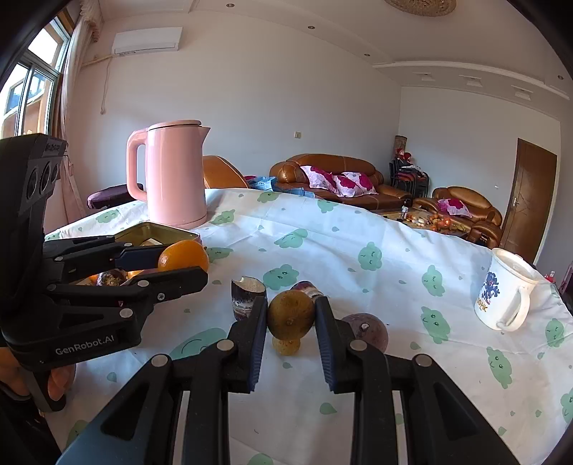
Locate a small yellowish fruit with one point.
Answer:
(285, 345)

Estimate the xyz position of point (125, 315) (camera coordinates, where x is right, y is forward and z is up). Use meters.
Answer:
(-0.074, 0.076, -0.031)

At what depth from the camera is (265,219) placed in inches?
17.76

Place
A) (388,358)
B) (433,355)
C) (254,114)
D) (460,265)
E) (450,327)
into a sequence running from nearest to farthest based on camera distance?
(388,358) → (433,355) → (450,327) → (460,265) → (254,114)

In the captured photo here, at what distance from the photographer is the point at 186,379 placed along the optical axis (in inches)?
2.46

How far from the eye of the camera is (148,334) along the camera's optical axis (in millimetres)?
179

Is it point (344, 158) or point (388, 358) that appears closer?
point (388, 358)

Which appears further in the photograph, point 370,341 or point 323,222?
point 323,222

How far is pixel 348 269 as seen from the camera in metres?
0.324

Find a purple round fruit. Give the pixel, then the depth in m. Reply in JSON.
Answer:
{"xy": [365, 331], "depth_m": 0.153}

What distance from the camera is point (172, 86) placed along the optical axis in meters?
1.676

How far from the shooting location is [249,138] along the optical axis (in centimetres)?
245.0

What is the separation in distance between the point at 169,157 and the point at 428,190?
4.391 meters

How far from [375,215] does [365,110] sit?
379.2 cm

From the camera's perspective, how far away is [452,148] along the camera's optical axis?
287.7cm

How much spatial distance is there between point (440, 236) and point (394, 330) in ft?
0.796

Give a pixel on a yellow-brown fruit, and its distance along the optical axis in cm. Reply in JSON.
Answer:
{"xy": [291, 311], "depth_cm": 10.6}

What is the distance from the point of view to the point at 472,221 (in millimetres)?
2363

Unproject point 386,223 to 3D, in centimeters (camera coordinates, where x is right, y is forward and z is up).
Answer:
(18.3, 38.6, 4.3)

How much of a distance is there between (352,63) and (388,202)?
8.144 feet

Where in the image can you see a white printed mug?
[505, 290]
